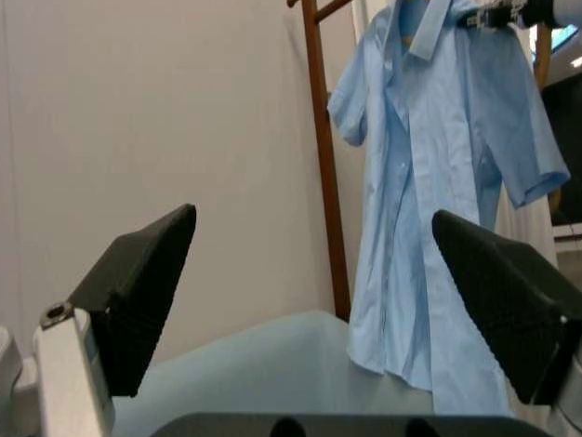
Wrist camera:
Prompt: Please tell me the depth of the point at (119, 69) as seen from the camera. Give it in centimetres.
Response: 59.9 centimetres

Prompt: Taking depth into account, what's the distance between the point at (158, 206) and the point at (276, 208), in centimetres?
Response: 32.6 centimetres

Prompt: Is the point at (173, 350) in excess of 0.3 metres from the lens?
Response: yep

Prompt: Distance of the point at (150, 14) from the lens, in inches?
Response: 25.5 inches

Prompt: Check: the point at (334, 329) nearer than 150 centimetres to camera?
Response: yep

